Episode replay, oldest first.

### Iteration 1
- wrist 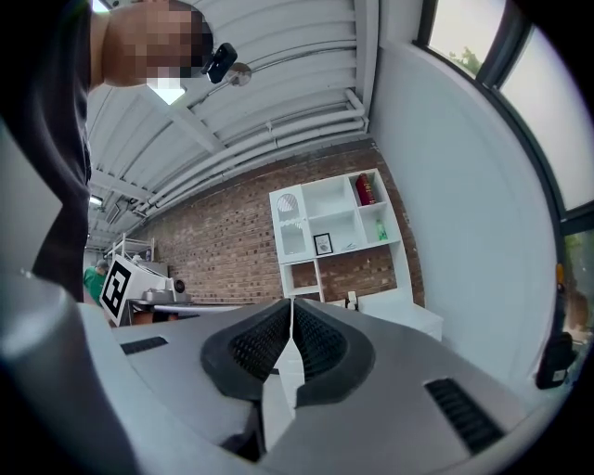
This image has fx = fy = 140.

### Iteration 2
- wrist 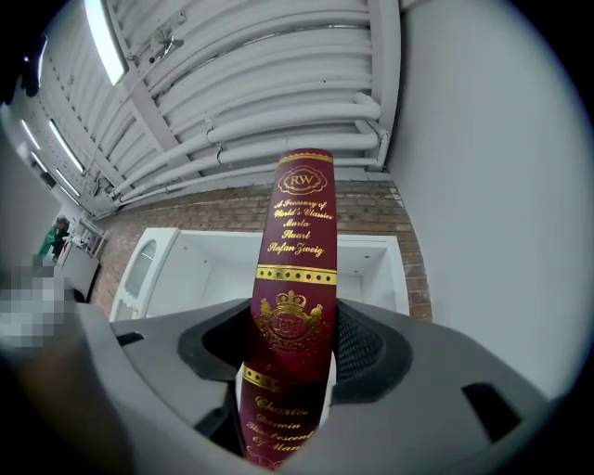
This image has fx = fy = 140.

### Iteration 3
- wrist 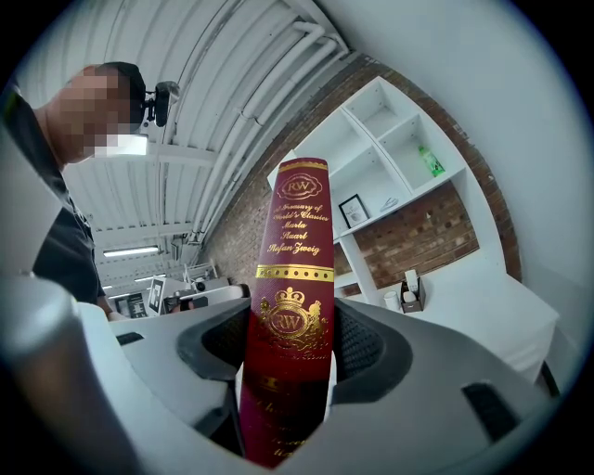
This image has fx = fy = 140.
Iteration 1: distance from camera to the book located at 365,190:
3.5 feet.
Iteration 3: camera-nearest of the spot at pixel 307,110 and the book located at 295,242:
The book located at 295,242.
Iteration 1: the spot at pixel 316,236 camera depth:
4.4 feet.
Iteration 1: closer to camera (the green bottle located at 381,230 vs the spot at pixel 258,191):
The green bottle located at 381,230.
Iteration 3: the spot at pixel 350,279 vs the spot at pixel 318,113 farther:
The spot at pixel 318,113.
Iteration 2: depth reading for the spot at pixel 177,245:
1.4 feet.
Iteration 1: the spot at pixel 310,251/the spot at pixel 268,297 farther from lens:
The spot at pixel 268,297.
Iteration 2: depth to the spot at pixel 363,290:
1.5 feet.
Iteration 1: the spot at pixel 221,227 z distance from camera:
5.7 feet.
